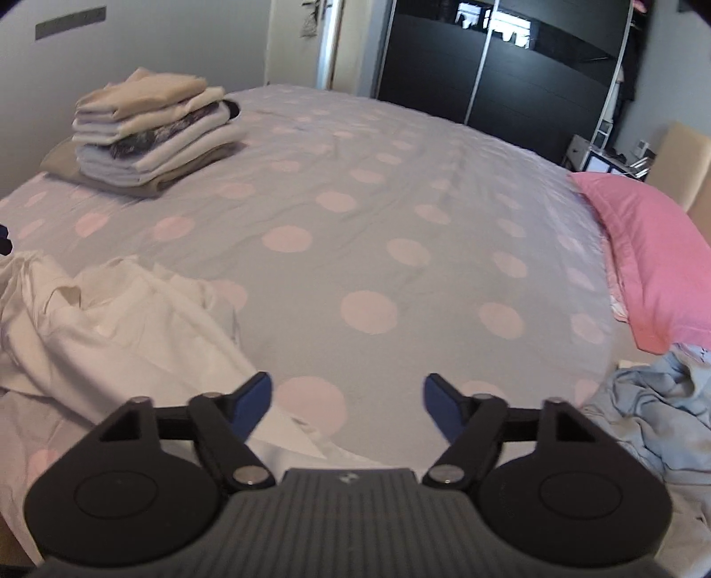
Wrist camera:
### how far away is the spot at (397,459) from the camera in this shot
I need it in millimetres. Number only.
276

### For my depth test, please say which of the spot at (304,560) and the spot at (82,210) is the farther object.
spot at (82,210)

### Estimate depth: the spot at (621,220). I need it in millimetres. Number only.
636

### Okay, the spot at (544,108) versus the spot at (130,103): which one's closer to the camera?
spot at (130,103)

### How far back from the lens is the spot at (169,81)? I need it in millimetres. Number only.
492

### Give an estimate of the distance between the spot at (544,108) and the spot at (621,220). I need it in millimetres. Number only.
1516

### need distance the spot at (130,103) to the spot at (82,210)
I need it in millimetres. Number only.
221

